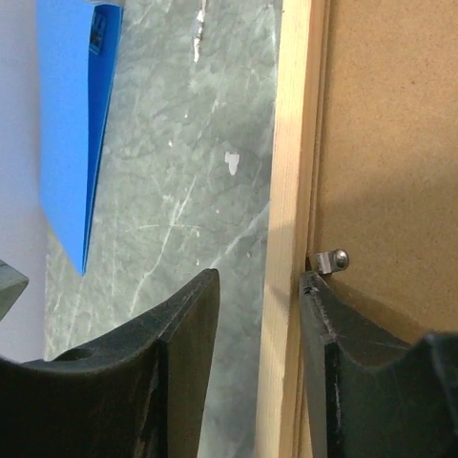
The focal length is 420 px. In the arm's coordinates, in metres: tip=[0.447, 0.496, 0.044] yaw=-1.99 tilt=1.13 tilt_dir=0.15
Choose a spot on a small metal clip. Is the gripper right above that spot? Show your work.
Small metal clip: at (331, 260)
Going straight down, the gripper lands at: (286, 276)
Error right in the picture ≈ 0.016 m
Error up in the picture ≈ 0.006 m
Picture right, in the arm's axes = (cos(yaw), sin(yaw)) = (cos(-1.99), sin(-1.99)) = (-0.407, -0.913)
Picture up, in the arm's axes = (-sin(yaw), cos(yaw)) = (0.913, -0.407)
Move = error right × picture right + error up × picture up = 0.016 × (-0.407, -0.913) + 0.006 × (0.913, -0.407) = (-0.001, -0.017) m
Goal = tip + move = (0.447, 0.496) + (-0.001, -0.017) = (0.446, 0.479) m
Distance to move = √((-0.001)² + (-0.017)²) = 0.017 m
Lined up (within 0.02 m)? 0.017 < 0.02, so yes
